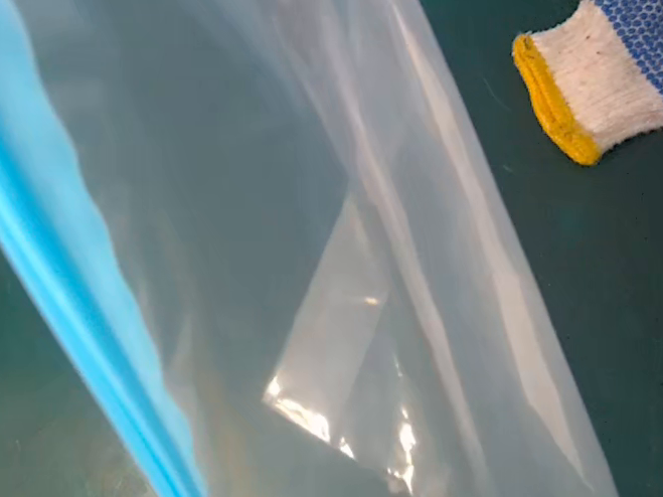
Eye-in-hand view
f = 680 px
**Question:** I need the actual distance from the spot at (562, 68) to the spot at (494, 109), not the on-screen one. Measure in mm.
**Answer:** 35

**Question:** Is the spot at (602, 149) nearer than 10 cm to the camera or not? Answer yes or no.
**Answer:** No

